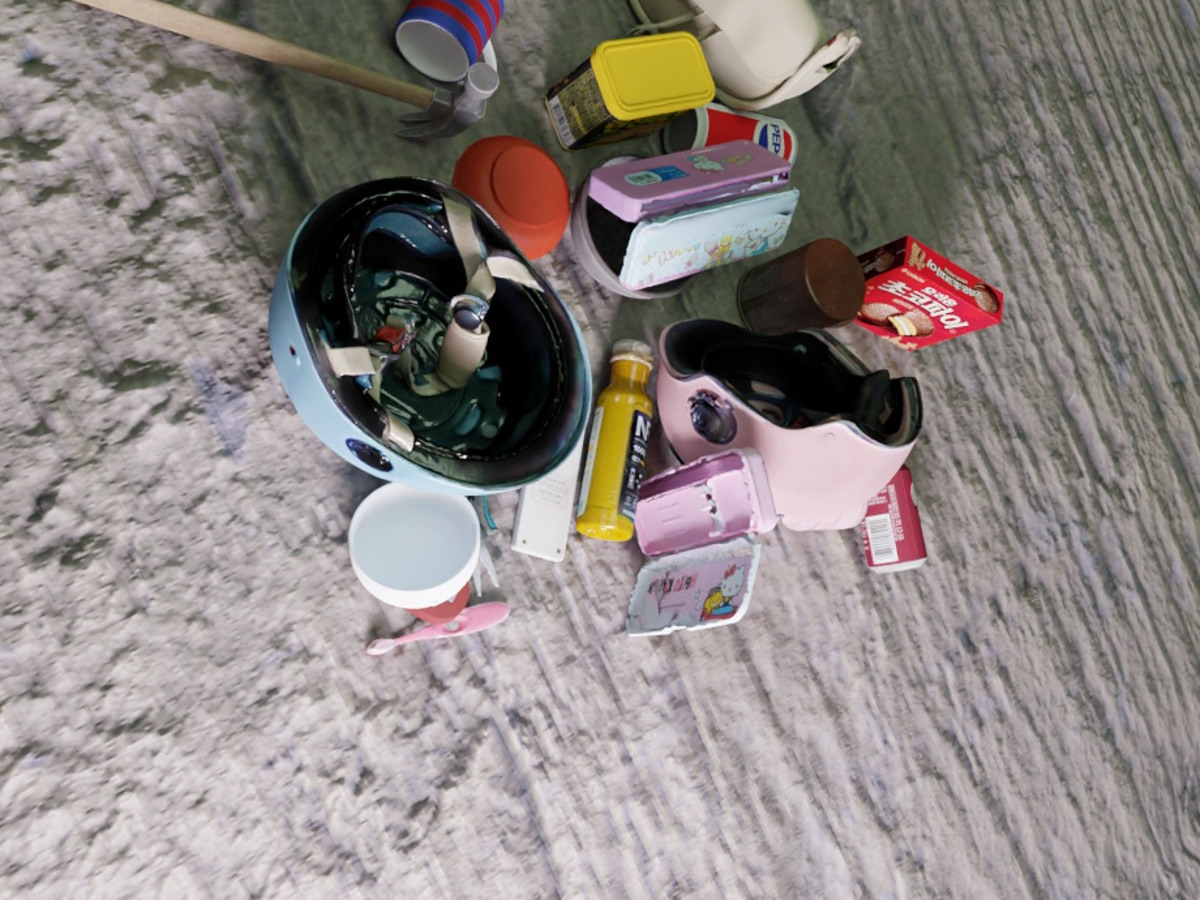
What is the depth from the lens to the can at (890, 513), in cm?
128.7
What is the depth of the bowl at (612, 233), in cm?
115.0
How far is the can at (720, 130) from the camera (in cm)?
124.8
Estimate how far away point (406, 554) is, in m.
0.936
